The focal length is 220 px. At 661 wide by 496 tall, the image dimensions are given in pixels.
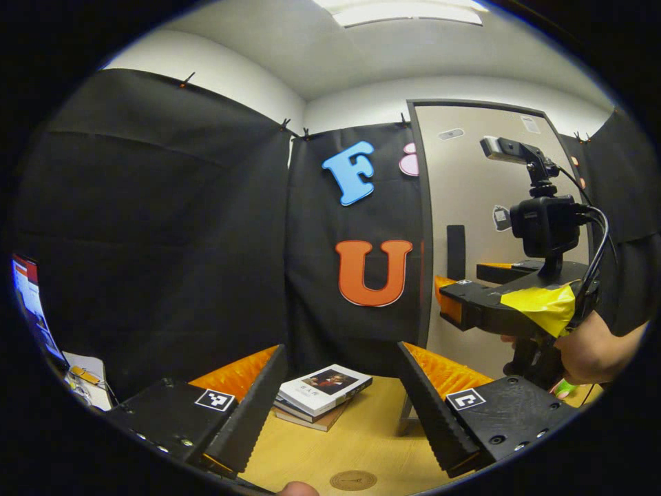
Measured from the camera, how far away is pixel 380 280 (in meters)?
0.784

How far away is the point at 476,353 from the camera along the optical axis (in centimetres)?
28.2

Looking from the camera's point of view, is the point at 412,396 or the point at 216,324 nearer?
the point at 412,396

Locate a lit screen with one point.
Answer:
(32,303)

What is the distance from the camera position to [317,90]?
5.220ft

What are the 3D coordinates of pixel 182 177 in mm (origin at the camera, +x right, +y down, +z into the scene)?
(-488, -261, 569)

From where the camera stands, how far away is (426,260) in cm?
34.2

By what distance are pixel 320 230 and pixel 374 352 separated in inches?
23.85

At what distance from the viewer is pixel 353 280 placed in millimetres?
827

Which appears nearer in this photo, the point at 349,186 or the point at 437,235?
the point at 437,235

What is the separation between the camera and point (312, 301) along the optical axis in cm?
87.9

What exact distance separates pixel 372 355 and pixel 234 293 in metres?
0.585

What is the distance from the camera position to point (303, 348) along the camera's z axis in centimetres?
88.5

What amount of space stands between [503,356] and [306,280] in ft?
2.522

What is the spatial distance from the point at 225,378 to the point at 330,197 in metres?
0.930

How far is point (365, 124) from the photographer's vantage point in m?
0.990

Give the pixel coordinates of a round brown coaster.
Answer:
(353, 480)

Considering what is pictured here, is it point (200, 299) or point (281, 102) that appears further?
point (281, 102)

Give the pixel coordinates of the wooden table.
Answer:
(376, 434)

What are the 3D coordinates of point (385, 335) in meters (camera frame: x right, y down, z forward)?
(0.198, 0.367, 0.739)
